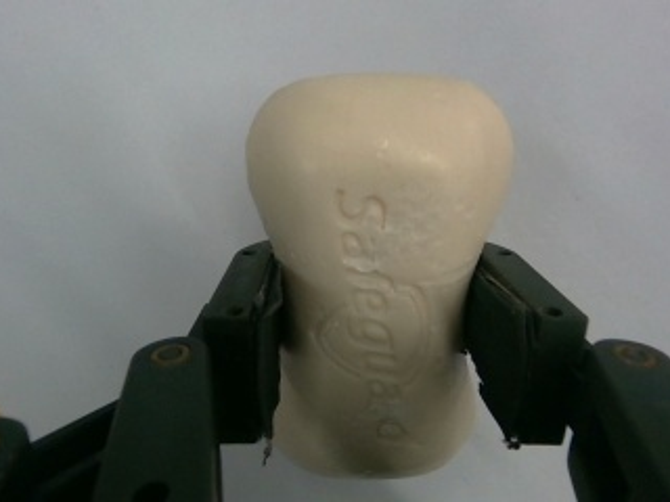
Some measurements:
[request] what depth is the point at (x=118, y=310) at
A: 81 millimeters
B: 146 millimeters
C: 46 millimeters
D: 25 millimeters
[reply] B
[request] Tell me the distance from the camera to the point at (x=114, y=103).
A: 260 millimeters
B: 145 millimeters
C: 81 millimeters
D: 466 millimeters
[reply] B
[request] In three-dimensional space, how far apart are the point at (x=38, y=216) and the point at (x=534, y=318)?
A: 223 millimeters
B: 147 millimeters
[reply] B
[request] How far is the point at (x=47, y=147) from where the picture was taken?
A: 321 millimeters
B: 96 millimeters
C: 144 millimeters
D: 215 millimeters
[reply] C
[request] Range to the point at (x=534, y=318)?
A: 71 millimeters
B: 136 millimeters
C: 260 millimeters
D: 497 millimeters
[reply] A
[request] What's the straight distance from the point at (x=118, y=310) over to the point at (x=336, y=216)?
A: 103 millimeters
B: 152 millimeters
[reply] A
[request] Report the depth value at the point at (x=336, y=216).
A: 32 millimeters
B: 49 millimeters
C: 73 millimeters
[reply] C
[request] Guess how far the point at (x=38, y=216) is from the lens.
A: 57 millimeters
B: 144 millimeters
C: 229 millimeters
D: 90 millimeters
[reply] B
